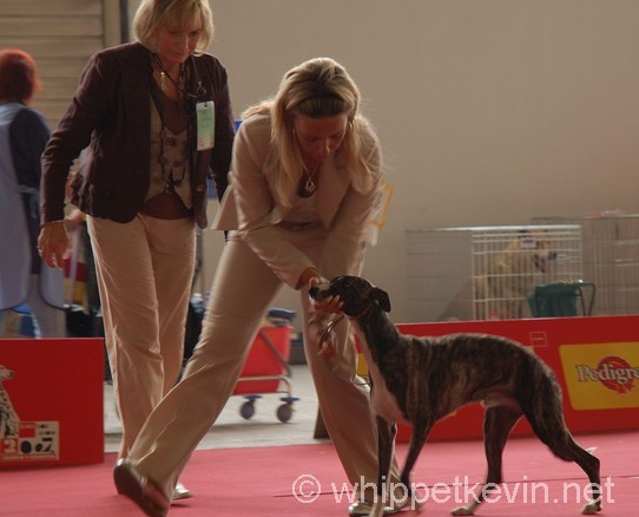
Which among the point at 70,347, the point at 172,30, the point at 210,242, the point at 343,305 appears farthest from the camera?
the point at 210,242

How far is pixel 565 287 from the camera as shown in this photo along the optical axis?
1702 centimetres

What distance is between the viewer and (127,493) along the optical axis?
6.46 metres

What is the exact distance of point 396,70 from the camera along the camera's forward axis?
64.0 ft

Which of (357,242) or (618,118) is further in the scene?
(618,118)

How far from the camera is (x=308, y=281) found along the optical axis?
21.4 ft

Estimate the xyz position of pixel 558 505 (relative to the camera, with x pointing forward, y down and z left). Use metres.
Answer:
(7.13, 0.68, -0.65)

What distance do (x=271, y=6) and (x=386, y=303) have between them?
1246 cm

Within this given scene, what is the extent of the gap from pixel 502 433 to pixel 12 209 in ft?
16.0

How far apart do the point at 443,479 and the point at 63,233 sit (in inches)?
60.8

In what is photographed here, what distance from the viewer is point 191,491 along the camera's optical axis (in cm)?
821

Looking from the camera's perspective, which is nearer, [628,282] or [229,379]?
[229,379]

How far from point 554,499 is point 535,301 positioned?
9.70 metres

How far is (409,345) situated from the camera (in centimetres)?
656

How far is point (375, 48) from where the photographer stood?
1937 centimetres

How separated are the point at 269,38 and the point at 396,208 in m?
1.67

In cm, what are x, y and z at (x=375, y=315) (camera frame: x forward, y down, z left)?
(652, 14, -14)

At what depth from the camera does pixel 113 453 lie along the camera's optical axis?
10.3 m

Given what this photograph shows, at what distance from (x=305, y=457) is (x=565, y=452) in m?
3.25

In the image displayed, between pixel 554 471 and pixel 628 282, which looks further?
pixel 628 282

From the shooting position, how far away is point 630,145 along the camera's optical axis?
20653 mm

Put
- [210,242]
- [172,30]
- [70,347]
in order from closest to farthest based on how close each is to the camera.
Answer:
[172,30] → [70,347] → [210,242]

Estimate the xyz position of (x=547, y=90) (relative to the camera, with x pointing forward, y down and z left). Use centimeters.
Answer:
(2027, -131, -177)
